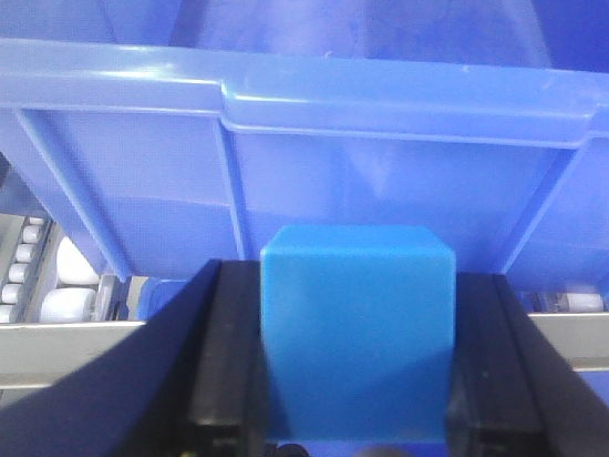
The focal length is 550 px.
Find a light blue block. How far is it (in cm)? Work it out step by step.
Pixel: (358, 302)
Edge pixels: (262, 333), (453, 333)
Apparent span = 453 - 262 = 191 px
True span: about 3.3 cm
Distance = focal length * true span / apparent span = 550 * 3.3 / 191 = 9.5 cm
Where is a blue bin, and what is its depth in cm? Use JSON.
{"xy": [527, 124], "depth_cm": 18.2}
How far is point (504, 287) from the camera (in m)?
0.11
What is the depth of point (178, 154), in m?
0.22
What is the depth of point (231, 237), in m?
0.28
